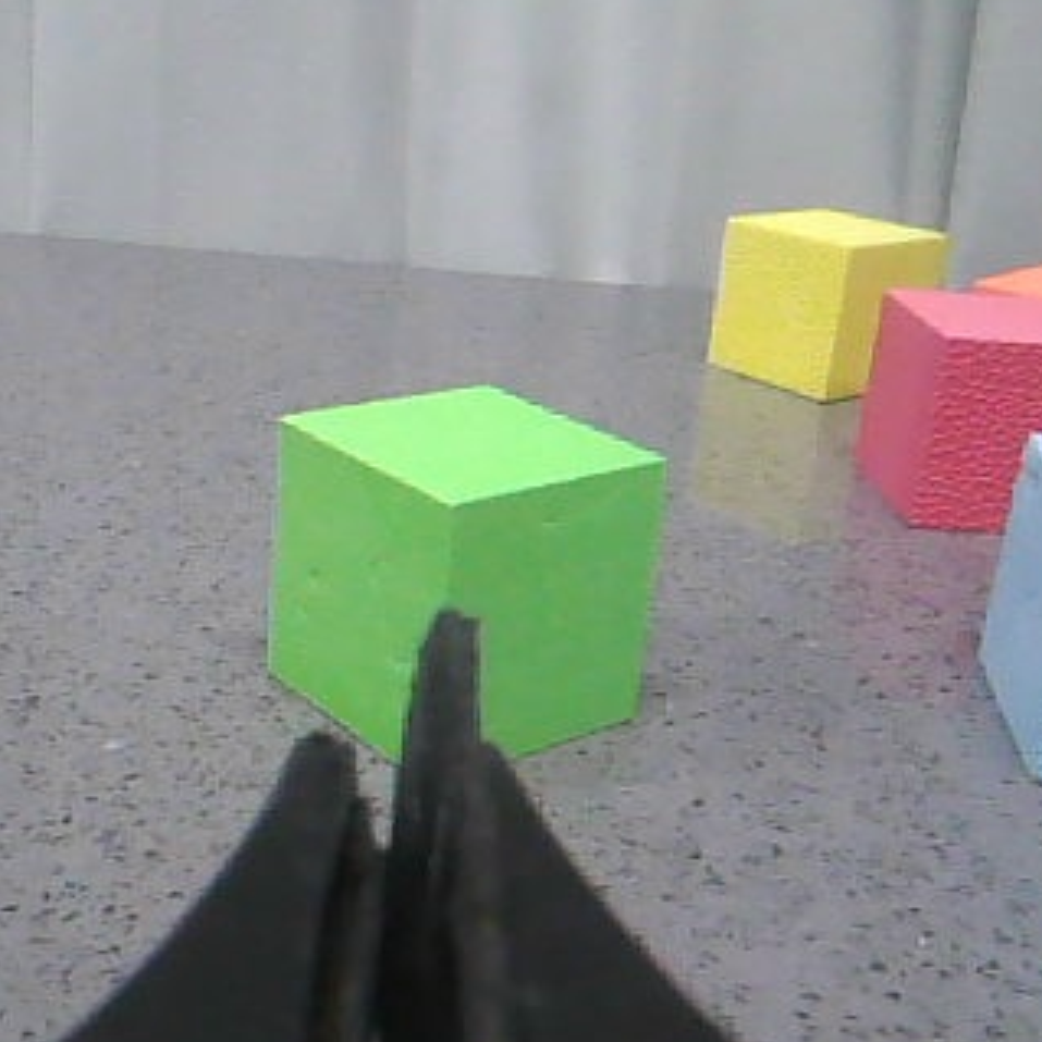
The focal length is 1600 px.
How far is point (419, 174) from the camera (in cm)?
77.0
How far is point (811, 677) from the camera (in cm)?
38.4
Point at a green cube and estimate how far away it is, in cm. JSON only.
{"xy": [468, 566], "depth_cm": 30.8}
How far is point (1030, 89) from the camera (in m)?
0.732
